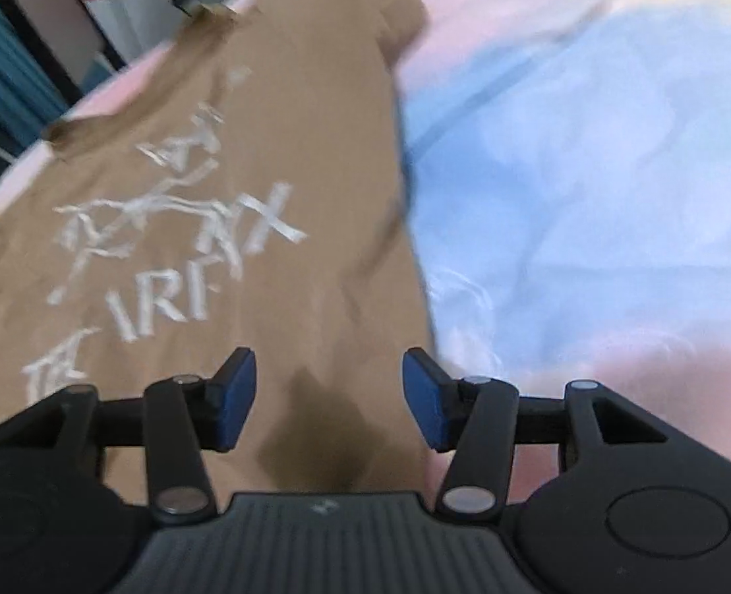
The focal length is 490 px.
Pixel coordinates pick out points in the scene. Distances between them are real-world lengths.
Q: How far is point (29,230) away from point (321,140)?
A: About 35.4 cm.
Q: Point (319,10) and point (254,242): distance?
A: Straight line: 20.0 cm.
Q: Give the range difference of point (576,89) relative to point (720,105).
A: Estimated 4.4 cm.
